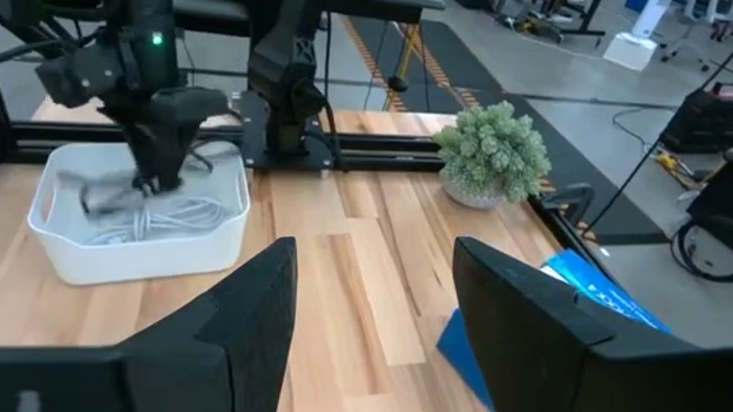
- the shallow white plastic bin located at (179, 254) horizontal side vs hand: left
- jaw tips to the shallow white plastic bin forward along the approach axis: 29.3 cm
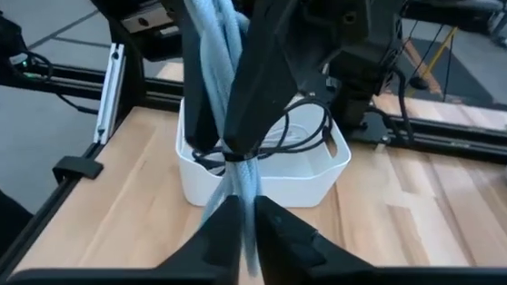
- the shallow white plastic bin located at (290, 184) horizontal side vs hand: right
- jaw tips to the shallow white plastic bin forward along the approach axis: 20.2 cm
